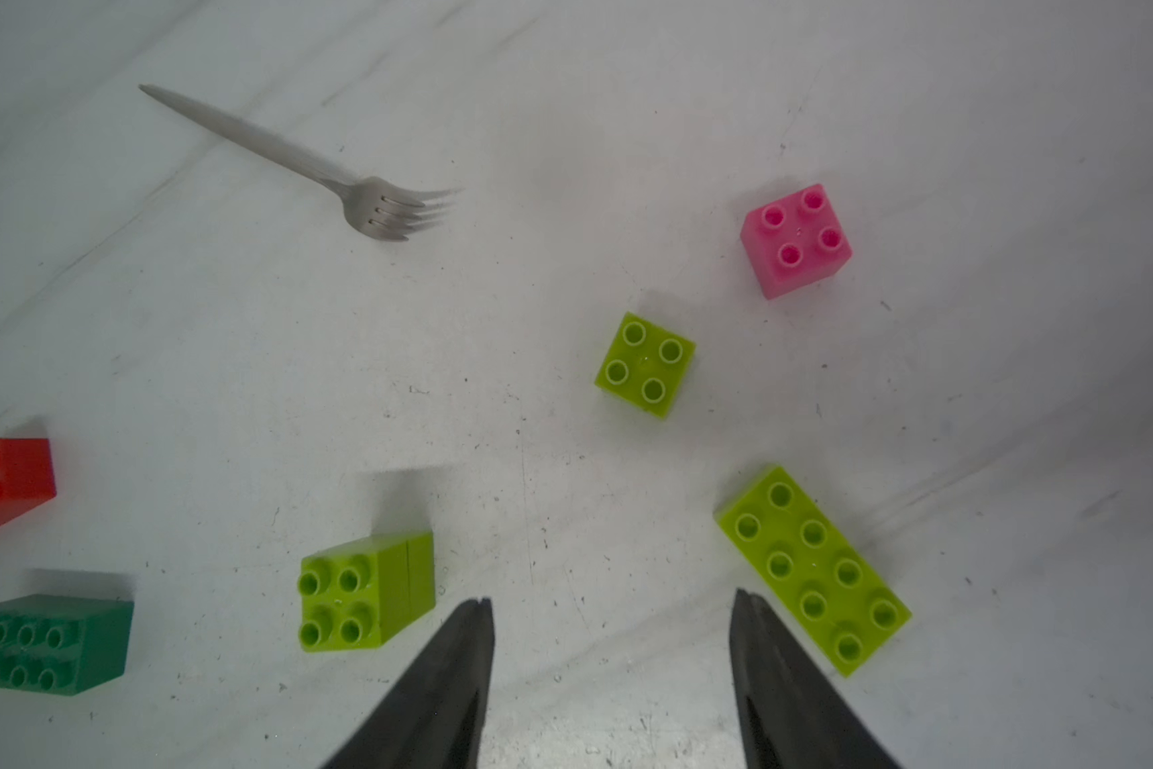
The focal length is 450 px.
Of two statements, 'the small lime brick at x=364, y=586 is left of the centre' and 'the small lime brick at x=364, y=586 is right of the centre', which is true, the first or the second?
the first
After the lime green lego brick at x=838, y=596 and the small lime brick at x=364, y=586 trade places, the small lime brick at x=364, y=586 ends up on which side of where it started in the image, left or right?
right
If the lime green lego brick at x=838, y=596 were pushed to the right in the image, would it end up nearer the photo's centre?
no
